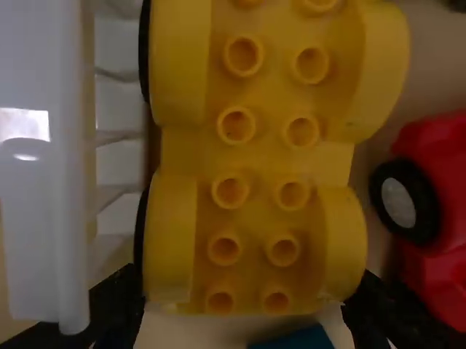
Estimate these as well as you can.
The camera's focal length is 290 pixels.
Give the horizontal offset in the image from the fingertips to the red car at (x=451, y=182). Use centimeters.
right: 5.8 cm
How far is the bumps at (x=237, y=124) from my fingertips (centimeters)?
~5.4 cm
